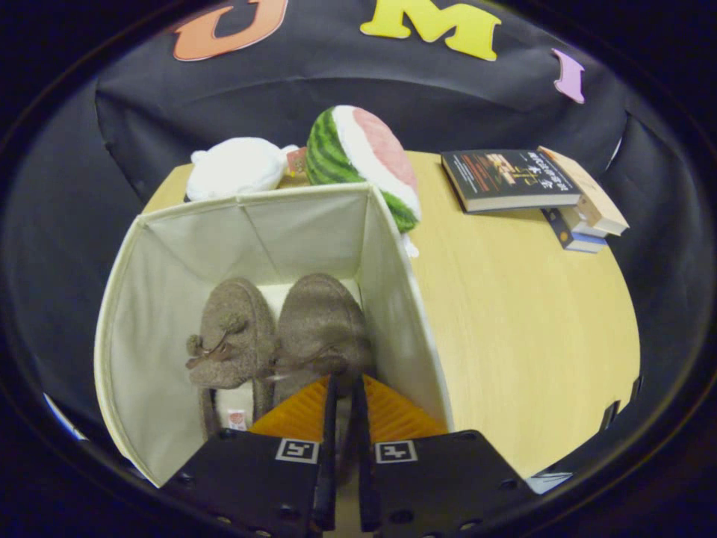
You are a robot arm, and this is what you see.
From where the picture was taken, the storage box near <161, 299> is about 0.17 m away.
The camera sees the watermelon-slice plush near <359, 157> at a depth of 0.25 m.
From the camera's viewpoint, the farther of point <557, 254> and the table near <531, 321> is point <557, 254>.
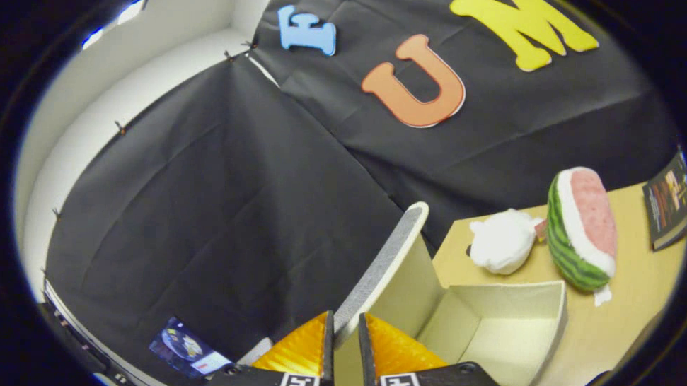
From where the picture was taken, the white soft toy near <501, 241> is about 0.39 m away.
The camera sees point <297, 103> at a depth of 1.01 m.
From the camera's viewpoint, the farther of point <292, 125> and point <431, 185> is point <292, 125>.
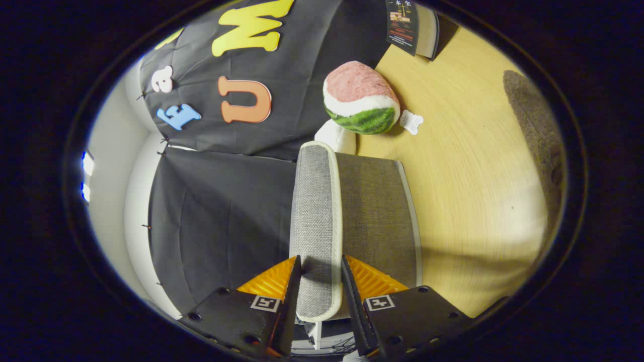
From where the picture was taken, the plush watermelon slice near <361, 98> is about 0.24 m away.
The camera sees the black cloth wall near <221, 211> at a depth of 0.92 m.
From the camera's viewpoint, the farther of the small white bone-shaped tag near <411, 121> and point <440, 121> is the small white bone-shaped tag near <411, 121>.
